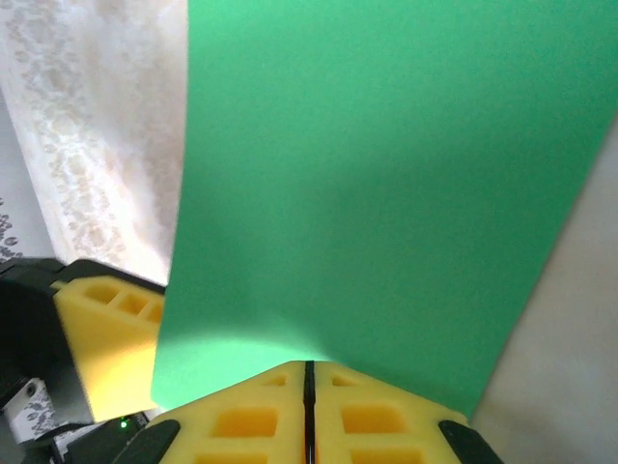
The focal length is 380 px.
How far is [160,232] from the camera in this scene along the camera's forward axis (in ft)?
0.605

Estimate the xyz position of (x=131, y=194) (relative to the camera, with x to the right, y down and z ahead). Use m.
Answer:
(-0.094, -0.022, 0.199)

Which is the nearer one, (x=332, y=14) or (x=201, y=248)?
(x=332, y=14)

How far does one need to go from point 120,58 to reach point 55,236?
40.7 cm

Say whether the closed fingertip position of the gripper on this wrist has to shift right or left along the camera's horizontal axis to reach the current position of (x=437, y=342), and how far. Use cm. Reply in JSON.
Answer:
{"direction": "right", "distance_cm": 2.6}

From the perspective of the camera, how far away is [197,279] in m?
0.125

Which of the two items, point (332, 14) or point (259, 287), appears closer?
point (332, 14)

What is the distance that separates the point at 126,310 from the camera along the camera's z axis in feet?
0.446

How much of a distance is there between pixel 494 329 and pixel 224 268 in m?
0.077

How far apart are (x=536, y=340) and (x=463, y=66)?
0.154 ft

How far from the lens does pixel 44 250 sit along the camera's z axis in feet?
1.824

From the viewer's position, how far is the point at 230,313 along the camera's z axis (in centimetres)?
11.8

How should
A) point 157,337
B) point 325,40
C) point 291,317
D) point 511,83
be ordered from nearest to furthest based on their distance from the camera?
1. point 511,83
2. point 325,40
3. point 291,317
4. point 157,337

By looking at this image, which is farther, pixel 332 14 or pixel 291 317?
pixel 291 317

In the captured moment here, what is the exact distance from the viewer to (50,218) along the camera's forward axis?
466 millimetres

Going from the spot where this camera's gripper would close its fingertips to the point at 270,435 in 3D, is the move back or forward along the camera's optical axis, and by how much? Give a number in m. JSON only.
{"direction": "back", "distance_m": 0.022}

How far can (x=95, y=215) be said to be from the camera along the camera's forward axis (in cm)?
27.8

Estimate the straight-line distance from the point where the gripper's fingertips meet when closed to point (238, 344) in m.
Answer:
0.034

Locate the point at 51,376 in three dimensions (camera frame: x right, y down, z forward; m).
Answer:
(-0.095, 0.052, 0.139)

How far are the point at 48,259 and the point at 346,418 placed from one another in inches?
4.96

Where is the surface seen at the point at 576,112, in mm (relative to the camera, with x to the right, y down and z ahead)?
(36, -17, 50)

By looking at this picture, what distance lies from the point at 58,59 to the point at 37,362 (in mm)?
185

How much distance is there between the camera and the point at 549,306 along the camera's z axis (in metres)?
0.061

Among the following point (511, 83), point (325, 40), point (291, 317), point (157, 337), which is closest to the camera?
point (511, 83)

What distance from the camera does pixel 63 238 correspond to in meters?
0.431

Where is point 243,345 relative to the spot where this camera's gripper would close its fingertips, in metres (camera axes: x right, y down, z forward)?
(-0.021, -0.002, 0.024)

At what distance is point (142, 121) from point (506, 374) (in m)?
0.159
